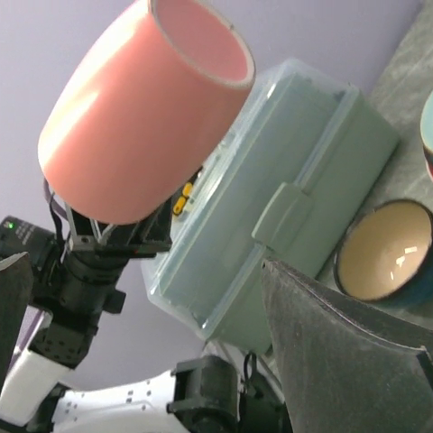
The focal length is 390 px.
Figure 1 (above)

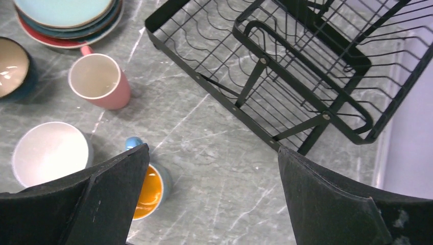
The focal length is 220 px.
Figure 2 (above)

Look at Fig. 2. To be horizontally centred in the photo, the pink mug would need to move right.
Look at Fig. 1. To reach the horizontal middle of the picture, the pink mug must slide right.
